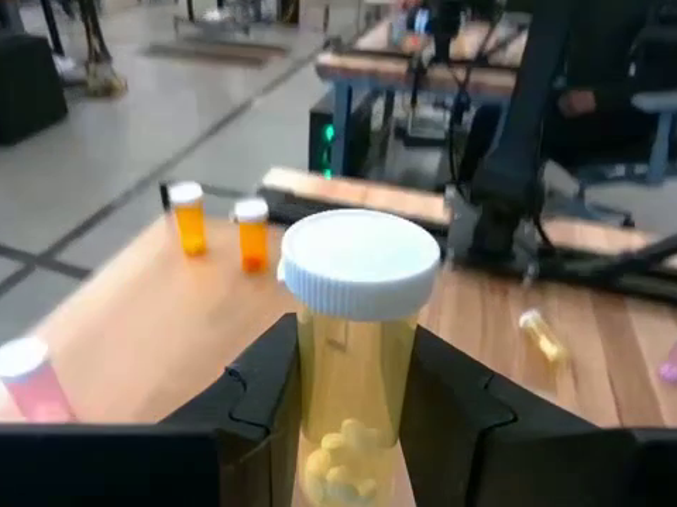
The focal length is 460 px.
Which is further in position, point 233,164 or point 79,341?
point 233,164

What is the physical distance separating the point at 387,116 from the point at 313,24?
120.10 inches

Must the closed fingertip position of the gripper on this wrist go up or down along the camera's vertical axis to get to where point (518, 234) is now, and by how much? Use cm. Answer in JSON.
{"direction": "up", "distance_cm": 4.7}

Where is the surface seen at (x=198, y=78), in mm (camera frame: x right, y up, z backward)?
(-1219, 1520, -3880)

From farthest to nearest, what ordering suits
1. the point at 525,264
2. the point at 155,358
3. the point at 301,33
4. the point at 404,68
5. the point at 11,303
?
1. the point at 301,33
2. the point at 11,303
3. the point at 404,68
4. the point at 525,264
5. the point at 155,358

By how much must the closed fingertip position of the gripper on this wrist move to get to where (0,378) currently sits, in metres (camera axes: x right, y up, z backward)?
(-0.180, -0.046, -0.116)

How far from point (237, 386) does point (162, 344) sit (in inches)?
11.12

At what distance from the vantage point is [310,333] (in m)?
0.083

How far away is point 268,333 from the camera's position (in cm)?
9.2

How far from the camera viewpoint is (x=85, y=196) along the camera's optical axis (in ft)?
7.602

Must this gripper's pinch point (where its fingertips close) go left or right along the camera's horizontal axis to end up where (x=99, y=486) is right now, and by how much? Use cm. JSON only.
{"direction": "left", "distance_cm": 2.2}

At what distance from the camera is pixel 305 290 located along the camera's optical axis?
0.258ft

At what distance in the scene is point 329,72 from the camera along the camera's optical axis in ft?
5.129

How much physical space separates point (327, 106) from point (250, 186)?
0.641 metres

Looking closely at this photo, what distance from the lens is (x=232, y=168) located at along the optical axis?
104.03 inches

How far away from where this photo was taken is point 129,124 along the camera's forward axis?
3.076m

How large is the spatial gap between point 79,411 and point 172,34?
547.0cm

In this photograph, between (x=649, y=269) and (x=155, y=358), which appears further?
(x=649, y=269)

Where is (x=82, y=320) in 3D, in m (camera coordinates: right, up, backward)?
(-0.197, -0.052, -0.338)

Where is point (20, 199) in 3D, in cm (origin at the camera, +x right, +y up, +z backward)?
(-165.0, 28.2, -225.2)

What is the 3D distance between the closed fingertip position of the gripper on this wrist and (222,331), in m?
0.248

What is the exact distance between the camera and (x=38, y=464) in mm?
33

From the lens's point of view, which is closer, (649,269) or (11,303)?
(649,269)

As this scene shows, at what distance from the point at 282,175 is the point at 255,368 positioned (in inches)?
31.55

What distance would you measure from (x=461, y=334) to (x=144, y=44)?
5092 millimetres

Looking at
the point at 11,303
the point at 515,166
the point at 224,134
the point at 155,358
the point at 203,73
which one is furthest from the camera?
the point at 203,73

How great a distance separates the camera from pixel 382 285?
0.075m
